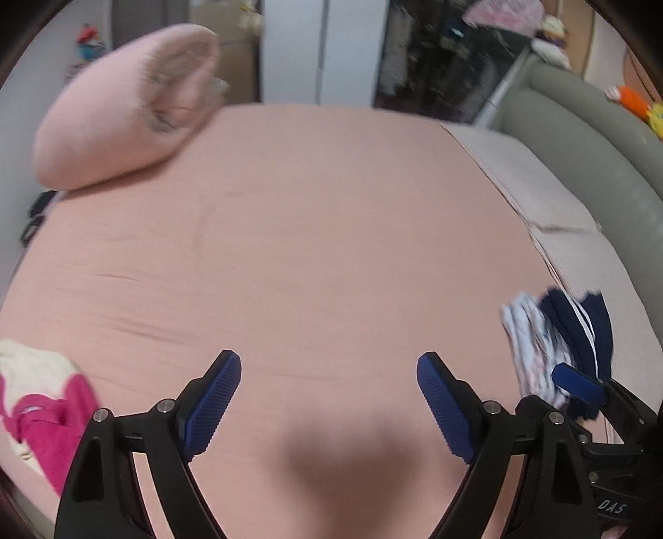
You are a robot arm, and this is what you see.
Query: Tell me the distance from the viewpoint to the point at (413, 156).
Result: In this image, the depth of the point at (413, 156) is roughly 62.5 cm.
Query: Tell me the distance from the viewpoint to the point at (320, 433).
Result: In this image, the depth of the point at (320, 433) is roughly 24.3 cm.
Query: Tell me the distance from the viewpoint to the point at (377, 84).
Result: In this image, the depth of the point at (377, 84) is roughly 136.3 cm.
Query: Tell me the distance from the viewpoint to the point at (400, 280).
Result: In this image, the depth of the point at (400, 280) is roughly 37.1 cm.
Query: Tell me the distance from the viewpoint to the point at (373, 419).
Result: In this image, the depth of the point at (373, 419) is roughly 25.5 cm.
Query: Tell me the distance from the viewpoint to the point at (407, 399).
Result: In this image, the depth of the point at (407, 399) is roughly 27.0 cm.
